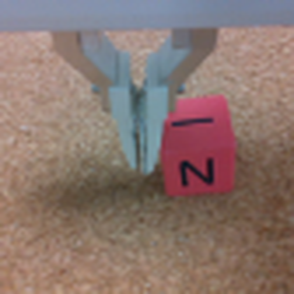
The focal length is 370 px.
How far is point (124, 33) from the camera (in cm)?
28.8
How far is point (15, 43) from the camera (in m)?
0.301
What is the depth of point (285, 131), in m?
0.208
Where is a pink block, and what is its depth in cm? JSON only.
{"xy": [194, 148], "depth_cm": 16.5}
